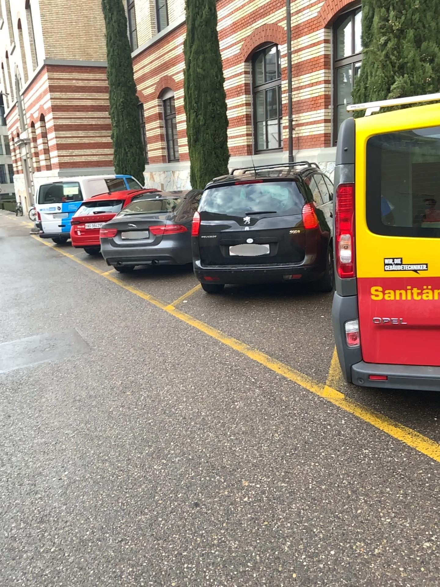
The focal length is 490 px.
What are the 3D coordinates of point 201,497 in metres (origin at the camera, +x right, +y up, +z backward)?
(-0.09, -1.07, -2.49)

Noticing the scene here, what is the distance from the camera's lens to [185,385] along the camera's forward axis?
12.6ft

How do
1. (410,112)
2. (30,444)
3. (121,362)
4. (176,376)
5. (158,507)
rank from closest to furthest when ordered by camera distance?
(158,507) < (410,112) < (30,444) < (176,376) < (121,362)

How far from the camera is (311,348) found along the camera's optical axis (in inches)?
172

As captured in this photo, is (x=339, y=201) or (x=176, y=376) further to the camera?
(x=176, y=376)

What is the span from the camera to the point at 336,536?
2150 millimetres

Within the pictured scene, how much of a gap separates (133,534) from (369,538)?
1.07 meters

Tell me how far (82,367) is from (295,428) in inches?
83.3

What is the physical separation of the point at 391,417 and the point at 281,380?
3.06 feet

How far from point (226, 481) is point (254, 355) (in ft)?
5.90

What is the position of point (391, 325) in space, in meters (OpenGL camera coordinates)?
(1.03, -0.23, -2.91)

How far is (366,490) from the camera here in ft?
7.93

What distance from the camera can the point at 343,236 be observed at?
9.66 ft

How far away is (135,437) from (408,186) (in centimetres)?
224

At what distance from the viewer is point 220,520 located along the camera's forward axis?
232 centimetres

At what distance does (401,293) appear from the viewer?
2.84m

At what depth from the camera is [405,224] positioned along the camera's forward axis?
9.07 feet

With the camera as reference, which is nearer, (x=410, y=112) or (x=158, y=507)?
(x=158, y=507)

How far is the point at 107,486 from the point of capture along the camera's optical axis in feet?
8.67

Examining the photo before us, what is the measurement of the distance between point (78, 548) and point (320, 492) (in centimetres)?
118

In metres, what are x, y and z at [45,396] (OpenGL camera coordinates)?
(-1.35, -0.86, -3.81)

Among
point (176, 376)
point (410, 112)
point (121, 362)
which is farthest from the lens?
point (121, 362)
